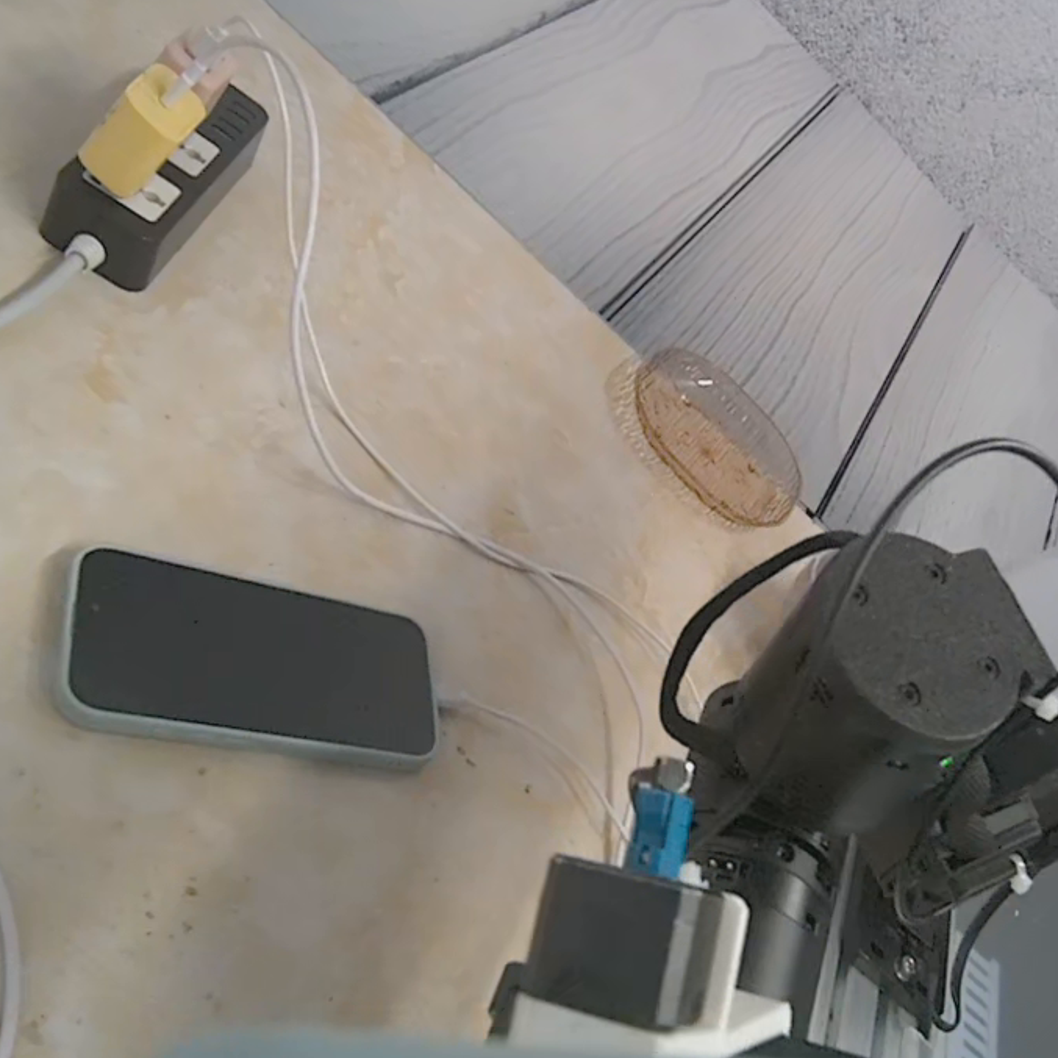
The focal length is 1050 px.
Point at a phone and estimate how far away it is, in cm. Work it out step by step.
Pixel: (211, 660)
Opposite edges: (60, 632), (431, 685)
Size in pixels = √((431 − 60)² + (685 − 632)²) = 375 px
Physical size ≈ 14.5 cm
Distance from the camera = focal length × physical size / size in pixels = 1050 × 14.5 / 375 = 40.6 cm
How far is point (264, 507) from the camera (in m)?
0.470
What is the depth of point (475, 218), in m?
0.705
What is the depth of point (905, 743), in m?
0.252
